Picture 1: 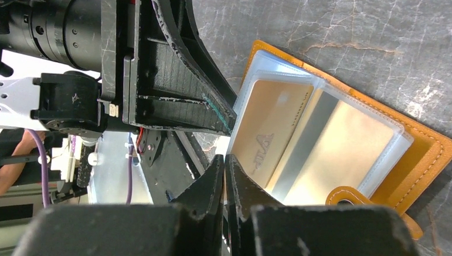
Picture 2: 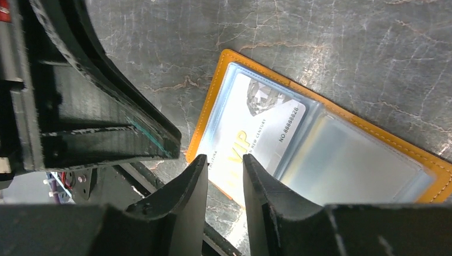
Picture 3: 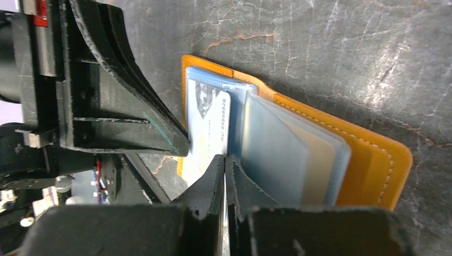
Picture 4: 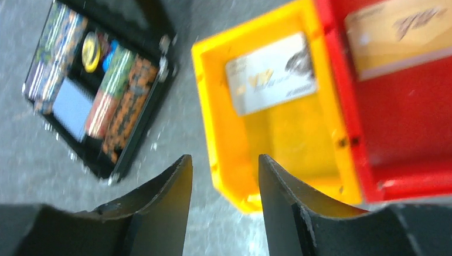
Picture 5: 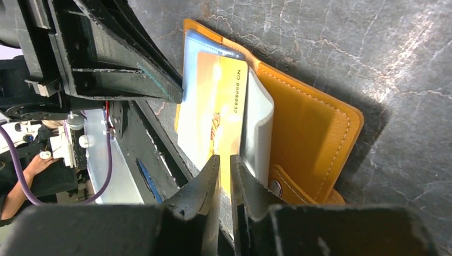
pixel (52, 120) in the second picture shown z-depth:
142 millimetres.
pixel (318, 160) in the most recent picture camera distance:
116 millimetres.
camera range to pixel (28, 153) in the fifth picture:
1199 millimetres.
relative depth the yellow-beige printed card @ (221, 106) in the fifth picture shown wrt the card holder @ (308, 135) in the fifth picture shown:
40 millimetres.
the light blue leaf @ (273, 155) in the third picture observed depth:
128 millimetres.
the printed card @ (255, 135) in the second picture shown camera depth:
176 millimetres.
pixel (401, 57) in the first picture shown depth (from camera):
134 millimetres.
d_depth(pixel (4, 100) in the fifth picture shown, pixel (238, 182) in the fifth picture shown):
228 millimetres.
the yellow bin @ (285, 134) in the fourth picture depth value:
284 millimetres.
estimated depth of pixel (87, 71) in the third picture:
168 millimetres.
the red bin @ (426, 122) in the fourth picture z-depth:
225 millimetres.
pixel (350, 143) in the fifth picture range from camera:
102 millimetres.
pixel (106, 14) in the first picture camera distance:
155 millimetres.
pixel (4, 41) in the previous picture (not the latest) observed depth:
602 millimetres.
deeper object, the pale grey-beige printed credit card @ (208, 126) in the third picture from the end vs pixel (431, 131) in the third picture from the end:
The pale grey-beige printed credit card @ (208, 126) in the third picture from the end.
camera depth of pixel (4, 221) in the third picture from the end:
1107 millimetres.
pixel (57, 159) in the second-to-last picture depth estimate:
486 millimetres.
